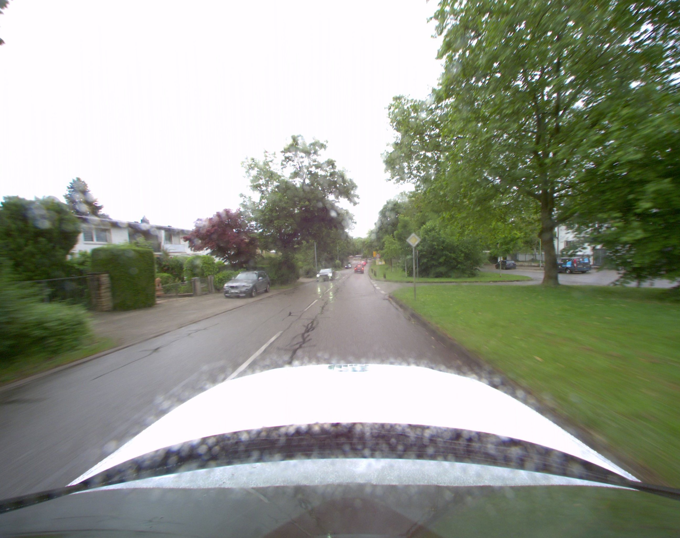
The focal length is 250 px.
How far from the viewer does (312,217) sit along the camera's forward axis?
70.4ft

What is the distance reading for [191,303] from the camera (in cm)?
1288

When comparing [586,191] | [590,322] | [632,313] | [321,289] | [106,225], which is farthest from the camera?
[106,225]

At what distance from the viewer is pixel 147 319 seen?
8.81 m

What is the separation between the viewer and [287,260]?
874 inches

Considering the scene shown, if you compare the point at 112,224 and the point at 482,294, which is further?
the point at 112,224

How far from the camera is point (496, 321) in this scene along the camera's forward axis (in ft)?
18.9

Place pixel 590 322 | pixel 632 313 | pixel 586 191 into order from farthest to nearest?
1. pixel 586 191
2. pixel 632 313
3. pixel 590 322

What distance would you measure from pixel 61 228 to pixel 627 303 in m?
21.2

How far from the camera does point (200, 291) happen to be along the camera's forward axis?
15945 mm

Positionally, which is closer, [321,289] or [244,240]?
[321,289]

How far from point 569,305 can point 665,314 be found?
5.72 feet

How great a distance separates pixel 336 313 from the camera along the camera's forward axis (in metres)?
8.39

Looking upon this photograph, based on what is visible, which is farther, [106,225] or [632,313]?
[106,225]

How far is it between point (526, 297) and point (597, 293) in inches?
145

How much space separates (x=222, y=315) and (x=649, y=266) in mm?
16462

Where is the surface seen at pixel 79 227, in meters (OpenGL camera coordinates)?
(-12.23, 1.81, -11.73)

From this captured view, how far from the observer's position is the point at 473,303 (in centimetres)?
838

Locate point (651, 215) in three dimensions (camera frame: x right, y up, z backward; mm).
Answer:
(9842, 1634, -8180)

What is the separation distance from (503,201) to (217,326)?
68.8 ft

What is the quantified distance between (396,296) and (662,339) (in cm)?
775

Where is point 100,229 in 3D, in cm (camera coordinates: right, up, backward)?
(-1912, 292, -1991)

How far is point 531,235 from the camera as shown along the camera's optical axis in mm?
17510
